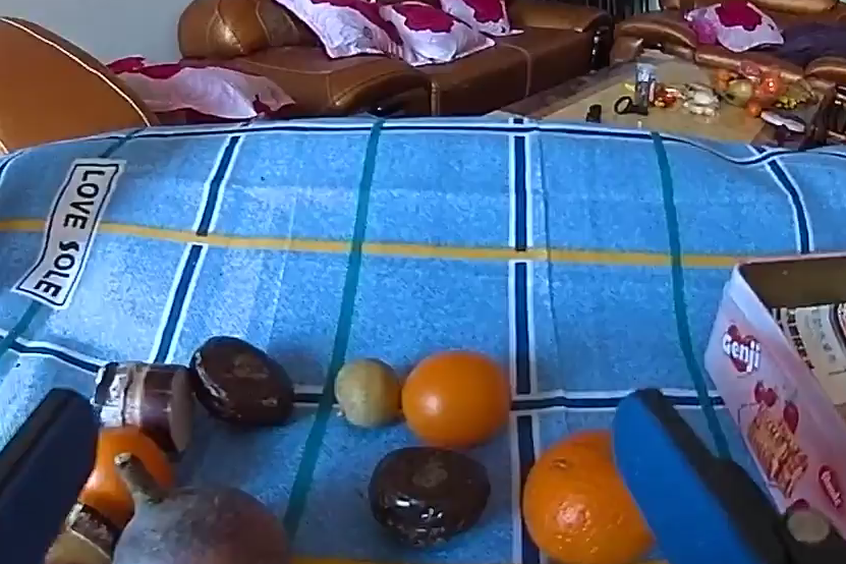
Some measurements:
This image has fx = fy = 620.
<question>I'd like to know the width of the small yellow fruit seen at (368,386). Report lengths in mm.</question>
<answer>24 mm</answer>
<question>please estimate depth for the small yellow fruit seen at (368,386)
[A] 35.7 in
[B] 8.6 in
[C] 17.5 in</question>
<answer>B</answer>
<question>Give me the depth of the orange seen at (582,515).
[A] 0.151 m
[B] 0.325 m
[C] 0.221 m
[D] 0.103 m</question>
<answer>A</answer>
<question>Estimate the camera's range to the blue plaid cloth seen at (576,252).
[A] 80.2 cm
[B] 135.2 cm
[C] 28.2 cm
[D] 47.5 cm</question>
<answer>C</answer>
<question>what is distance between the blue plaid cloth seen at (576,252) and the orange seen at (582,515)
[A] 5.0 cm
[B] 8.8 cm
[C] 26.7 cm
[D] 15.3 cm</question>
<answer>D</answer>
